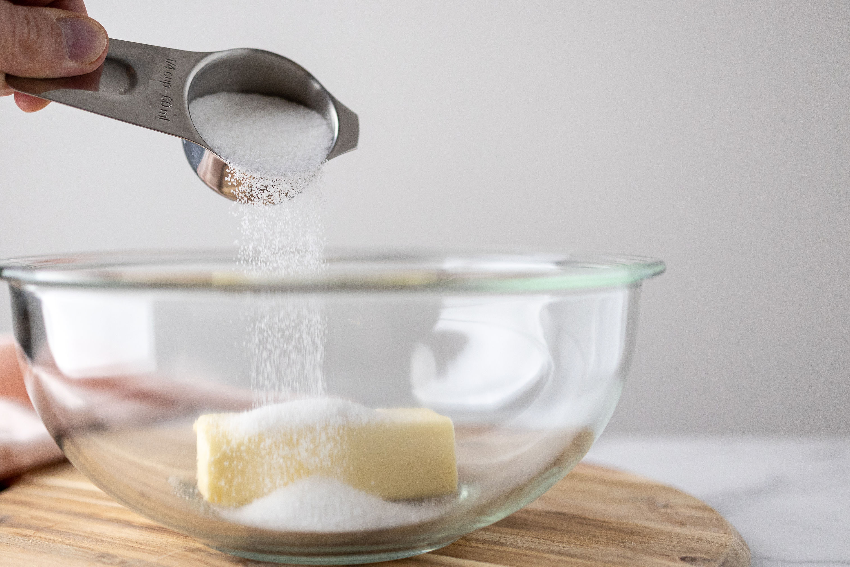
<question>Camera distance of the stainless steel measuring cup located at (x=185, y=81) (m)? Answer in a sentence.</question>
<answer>The estimated depth of the stainless steel measuring cup located at (x=185, y=81) from the camera is 0.515 metres.</answer>
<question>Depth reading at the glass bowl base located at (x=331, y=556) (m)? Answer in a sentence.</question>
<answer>The estimated depth of the glass bowl base located at (x=331, y=556) from the camera is 0.424 metres.</answer>
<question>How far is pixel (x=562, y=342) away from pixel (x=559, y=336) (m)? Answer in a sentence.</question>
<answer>The distance from pixel (x=562, y=342) to pixel (x=559, y=336) is 0.003 metres.</answer>
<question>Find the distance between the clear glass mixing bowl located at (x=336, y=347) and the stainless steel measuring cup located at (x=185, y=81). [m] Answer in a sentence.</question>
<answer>The Euclidean distance from the clear glass mixing bowl located at (x=336, y=347) to the stainless steel measuring cup located at (x=185, y=81) measures 0.173 metres.</answer>
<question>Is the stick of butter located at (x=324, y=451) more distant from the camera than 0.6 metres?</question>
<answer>no</answer>
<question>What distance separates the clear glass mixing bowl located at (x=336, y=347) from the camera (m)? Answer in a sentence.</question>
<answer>Along the camera's viewing axis, the clear glass mixing bowl located at (x=336, y=347) is 0.405 metres out.</answer>
